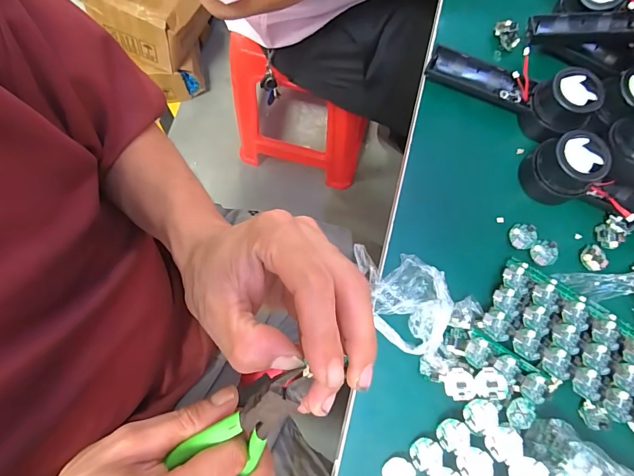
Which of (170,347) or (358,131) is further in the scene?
(358,131)

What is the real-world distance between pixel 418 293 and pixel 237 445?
0.20 m

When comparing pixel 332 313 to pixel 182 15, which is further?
pixel 182 15

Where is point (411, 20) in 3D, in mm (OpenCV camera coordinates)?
(142, -329, 550)

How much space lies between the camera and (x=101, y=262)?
27.9 centimetres

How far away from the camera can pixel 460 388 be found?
0.30 meters

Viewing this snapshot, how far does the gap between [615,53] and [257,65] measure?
589 millimetres

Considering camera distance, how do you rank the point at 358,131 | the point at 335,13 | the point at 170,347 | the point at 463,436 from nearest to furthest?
1. the point at 463,436
2. the point at 170,347
3. the point at 335,13
4. the point at 358,131

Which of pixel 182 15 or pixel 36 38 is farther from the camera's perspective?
pixel 182 15

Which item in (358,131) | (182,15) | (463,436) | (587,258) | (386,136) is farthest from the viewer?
(386,136)

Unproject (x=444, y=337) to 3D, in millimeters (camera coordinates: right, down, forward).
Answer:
(113, 88, 322)

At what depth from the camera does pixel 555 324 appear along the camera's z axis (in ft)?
1.01

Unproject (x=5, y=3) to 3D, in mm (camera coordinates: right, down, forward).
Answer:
(-160, -120, 187)

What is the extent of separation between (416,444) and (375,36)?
55.1 cm

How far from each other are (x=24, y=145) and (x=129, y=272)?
0.471 feet

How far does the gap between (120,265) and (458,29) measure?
44.7cm

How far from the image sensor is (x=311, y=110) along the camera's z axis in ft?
3.75

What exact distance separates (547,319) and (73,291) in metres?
0.37

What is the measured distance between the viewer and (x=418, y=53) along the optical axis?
0.55 metres

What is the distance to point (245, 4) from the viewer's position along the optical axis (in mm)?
418

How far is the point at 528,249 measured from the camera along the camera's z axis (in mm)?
342

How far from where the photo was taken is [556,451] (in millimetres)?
278

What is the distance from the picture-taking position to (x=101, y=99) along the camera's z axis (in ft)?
0.87
